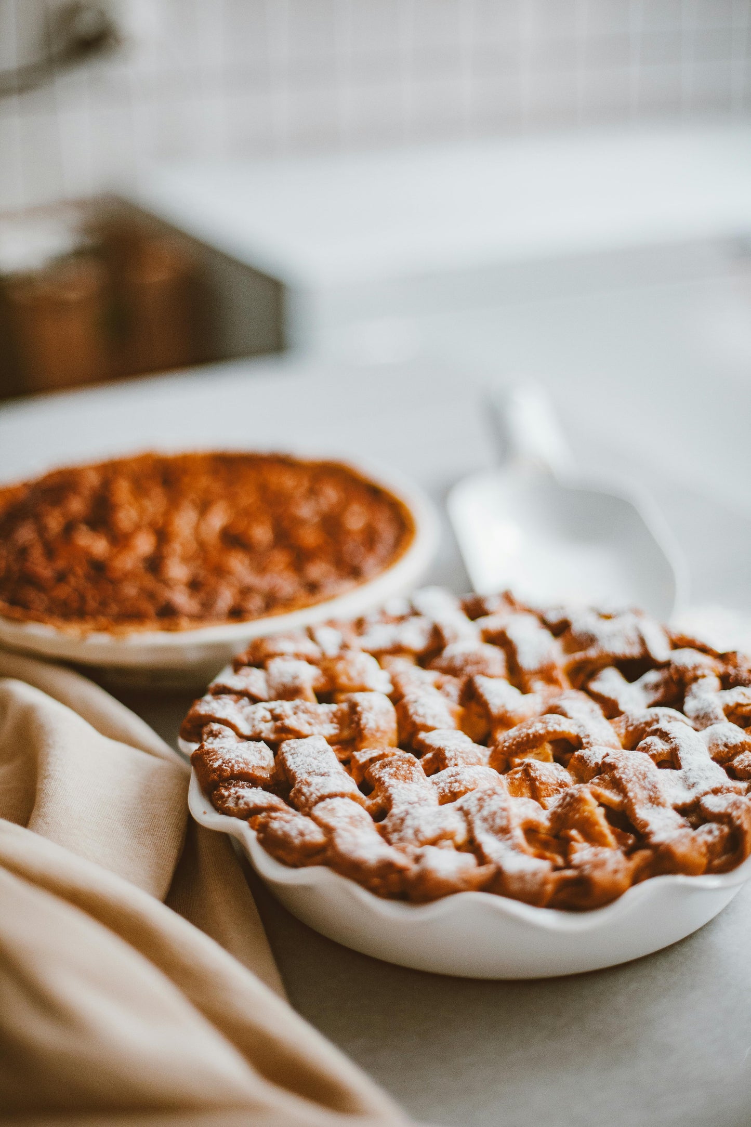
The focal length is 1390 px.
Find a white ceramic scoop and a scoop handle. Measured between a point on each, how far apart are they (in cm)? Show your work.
White ceramic scoop: pixel (561, 522), depth ≈ 74.6 cm
Scoop handle: pixel (528, 430), depth ≈ 80.7 cm
Difference in the image plane ≈ 5.6 cm
Depth difference = 80.7 - 74.6 = 6.1 cm
Total distance = sqrt(difference in the image plane^2 + depth difference^2) = sqrt(5.6^2 + 6.1^2) = 8.3 cm
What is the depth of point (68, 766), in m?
0.564
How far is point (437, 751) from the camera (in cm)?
53.8
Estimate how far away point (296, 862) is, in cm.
50.0
